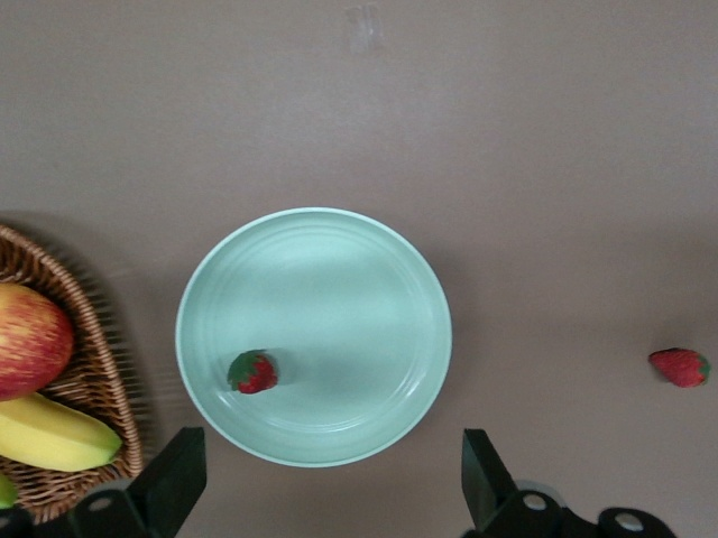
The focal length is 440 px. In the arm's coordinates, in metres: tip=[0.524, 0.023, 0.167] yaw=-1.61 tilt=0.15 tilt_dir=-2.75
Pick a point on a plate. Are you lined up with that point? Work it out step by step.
Plate: at (315, 336)
Spot straight below the gripper: (335, 306)
Gap right in the picture ≈ -0.015 m
Gap up in the picture ≈ -0.024 m
Picture right, in the arm's axes = (cos(yaw), sin(yaw)) = (cos(-1.61), sin(-1.61)) = (-0.039, -0.999)
Picture up, in the arm's axes = (-sin(yaw), cos(yaw)) = (0.999, -0.039)
Move = gap right * picture right + gap up * picture up = -0.015 * (-0.039, -0.999) + (-0.024) * (0.999, -0.039) = (-0.023, 0.016) m
Goal = tip + move = (0.524, 0.023) + (-0.023, 0.016) = (0.501, 0.039) m
Distance to move = sqrt((-0.023)^2 + 0.016^2) = 0.028 m
Lined up (within 0.02 m)? 0.028 >= 0.02, so no
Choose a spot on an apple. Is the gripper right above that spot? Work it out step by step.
Apple: at (29, 340)
Spot straight below the gripper: (335, 306)
Gap right in the picture ≈ -0.184 m
Gap up in the picture ≈ 0.004 m
Picture right, in the arm's axes = (cos(yaw), sin(yaw)) = (cos(-1.61), sin(-1.61)) = (-0.039, -0.999)
Picture up, in the arm's axes = (-sin(yaw), cos(yaw)) = (0.999, -0.039)
Move = gap right * picture right + gap up * picture up = -0.184 * (-0.039, -0.999) + 0.004 * (0.999, -0.039) = (0.011, 0.184) m
Goal = tip + move = (0.524, 0.023) + (0.011, 0.184) = (0.535, 0.207) m
Distance to move = sqrt(0.011^2 + 0.184^2) = 0.184 m
Lined up (within 0.02 m)? 0.184 >= 0.02, so no
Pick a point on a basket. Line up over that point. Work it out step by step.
Basket: at (97, 382)
Spot straight below the gripper: (335, 306)
Gap right in the picture ≈ -0.175 m
Gap up in the picture ≈ -0.047 m
Picture right, in the arm's axes = (cos(yaw), sin(yaw)) = (cos(-1.61), sin(-1.61)) = (-0.039, -0.999)
Picture up, in the arm's axes = (-sin(yaw), cos(yaw)) = (0.999, -0.039)
Move = gap right * picture right + gap up * picture up = -0.175 * (-0.039, -0.999) + (-0.047) * (0.999, -0.039) = (-0.040, 0.177) m
Goal = tip + move = (0.524, 0.023) + (-0.040, 0.177) = (0.484, 0.200) m
Distance to move = sqrt((-0.040)^2 + 0.177^2) = 0.181 m
Lined up to begin with (within 0.02 m)? 0.181 >= 0.02, so no
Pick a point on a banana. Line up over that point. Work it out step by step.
Banana: at (51, 436)
Spot straight below the gripper: (335, 306)
Gap right in the picture ≈ -0.192 m
Gap up in the picture ≈ -0.070 m
Picture right, in the arm's axes = (cos(yaw), sin(yaw)) = (cos(-1.61), sin(-1.61)) = (-0.039, -0.999)
Picture up, in the arm's axes = (-sin(yaw), cos(yaw)) = (0.999, -0.039)
Move = gap right * picture right + gap up * picture up = -0.192 * (-0.039, -0.999) + (-0.070) * (0.999, -0.039) = (-0.062, 0.195) m
Goal = tip + move = (0.524, 0.023) + (-0.062, 0.195) = (0.462, 0.218) m
Distance to move = sqrt((-0.062)^2 + 0.195^2) = 0.205 m
Lined up to begin with (within 0.02 m)? 0.205 >= 0.02, so no
